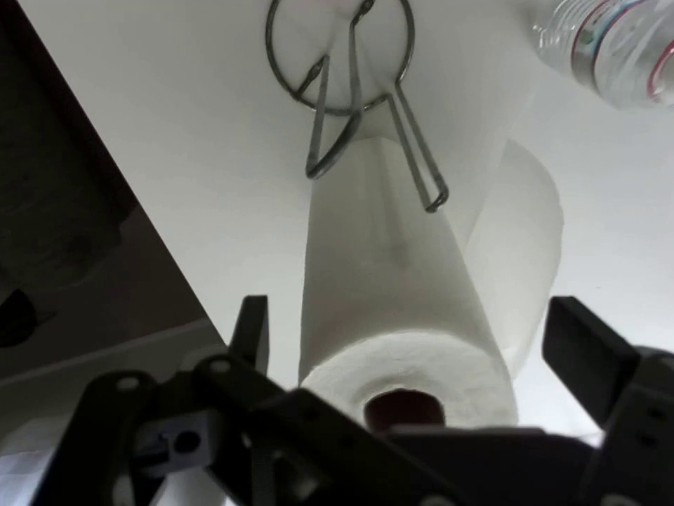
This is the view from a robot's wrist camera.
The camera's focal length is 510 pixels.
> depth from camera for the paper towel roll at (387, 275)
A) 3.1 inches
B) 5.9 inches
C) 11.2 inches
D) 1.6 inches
C)
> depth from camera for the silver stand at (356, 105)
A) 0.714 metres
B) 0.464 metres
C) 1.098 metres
B)
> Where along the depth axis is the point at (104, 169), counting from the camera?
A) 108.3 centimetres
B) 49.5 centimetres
A)
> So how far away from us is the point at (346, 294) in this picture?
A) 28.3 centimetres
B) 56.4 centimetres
A)
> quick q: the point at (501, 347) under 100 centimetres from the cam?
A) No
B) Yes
B)
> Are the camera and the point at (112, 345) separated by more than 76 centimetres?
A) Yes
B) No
A)
